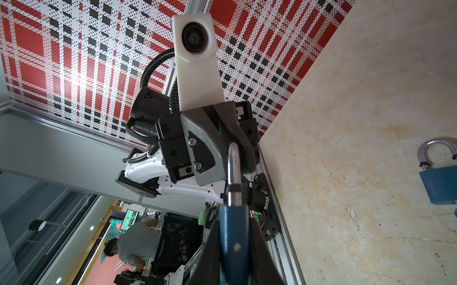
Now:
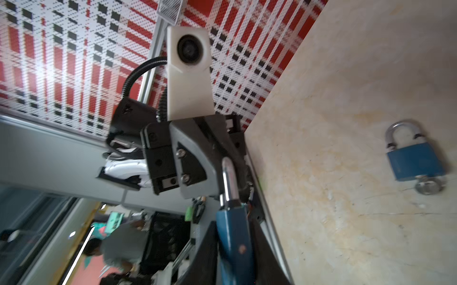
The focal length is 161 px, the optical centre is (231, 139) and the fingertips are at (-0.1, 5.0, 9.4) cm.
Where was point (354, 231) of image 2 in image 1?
[381, 254]
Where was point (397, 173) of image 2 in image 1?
[432, 196]
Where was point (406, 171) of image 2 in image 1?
[443, 194]
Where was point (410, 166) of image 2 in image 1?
[447, 189]
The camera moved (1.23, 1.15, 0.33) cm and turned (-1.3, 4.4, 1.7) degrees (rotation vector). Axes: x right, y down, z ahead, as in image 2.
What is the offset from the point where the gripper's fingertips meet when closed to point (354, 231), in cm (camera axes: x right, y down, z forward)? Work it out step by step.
Match in image 1: (381, 254)
Lens distortion: small
Without the rotation = (381, 254) rotated by (1.3, -4.4, -1.7) degrees = (360, 238)
Disparity in y = 238 - 231 = 7 px, too small to triangulate
Estimated depth ~ 25.3 cm
Right of the camera ~ 19.5 cm
Down from the camera ~ 13.7 cm
From the fingertips = (right, down, depth) - fingertips = (19.5, 13.7, 25.3) - (-0.1, 5.0, 9.4) = (19.6, 8.7, 15.9) cm
Between the fingers? no
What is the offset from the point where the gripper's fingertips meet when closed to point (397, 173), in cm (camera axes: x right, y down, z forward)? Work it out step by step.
Match in image 1: (432, 196)
Lens distortion: small
Without the rotation = (432, 196) rotated by (1.3, -4.4, -1.7) degrees = (403, 182)
Disparity in y = 182 - 173 = 9 px, too small to triangulate
Estimated depth ~ 22.0 cm
Right of the camera ~ 22.8 cm
Down from the camera ~ 4.5 cm
From the fingertips = (right, down, depth) - fingertips = (22.8, 4.5, 22.0) - (-0.1, 5.0, 9.4) = (22.9, -0.5, 12.6) cm
Between the fingers? no
